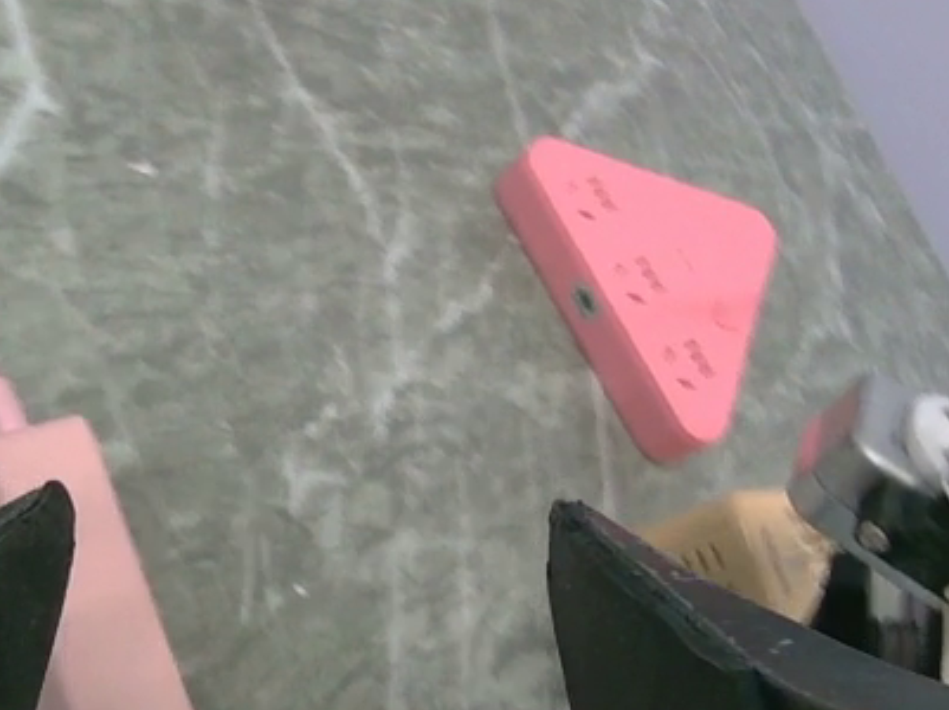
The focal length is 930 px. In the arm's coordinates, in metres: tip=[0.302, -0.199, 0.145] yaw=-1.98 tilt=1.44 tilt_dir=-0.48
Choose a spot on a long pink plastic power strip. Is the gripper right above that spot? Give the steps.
Long pink plastic power strip: at (131, 663)
Where the gripper would land: (129, 645)
Offset right in the image: about 0.002 m
Offset up in the image: about -0.004 m
Image right, in the arm's axes = (cos(yaw), sin(yaw)) = (cos(-1.98), sin(-1.98)) = (-0.398, -0.917)
Image up, in the arm's axes = (-sin(yaw), cos(yaw)) = (0.917, -0.398)
Move = offset right * image right + offset up * image up = 0.002 * (-0.398, -0.917) + (-0.004) * (0.917, -0.398) = (-0.004, 0.000) m
Target = tip + move = (0.302, -0.199) + (-0.004, 0.000) = (0.298, -0.199) m
Length of the move = sqrt((-0.004)^2 + 0.000^2) = 0.004 m
Lined up (within 0.02 m)? 0.004 < 0.02, so yes
